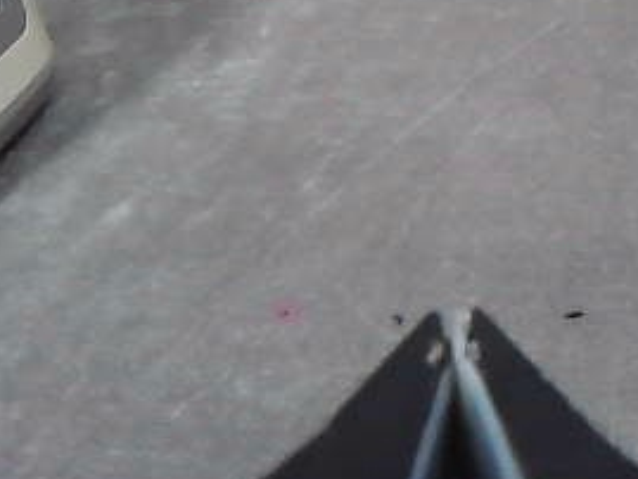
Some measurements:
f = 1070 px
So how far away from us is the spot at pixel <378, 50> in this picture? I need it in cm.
Looks like 46 cm.
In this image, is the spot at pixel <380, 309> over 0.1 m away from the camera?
yes
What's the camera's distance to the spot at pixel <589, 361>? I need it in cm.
About 29 cm from the camera.
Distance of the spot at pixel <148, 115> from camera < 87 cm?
yes
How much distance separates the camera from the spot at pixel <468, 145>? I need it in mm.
Depth: 384 mm.
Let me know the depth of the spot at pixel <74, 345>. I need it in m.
About 0.35 m.
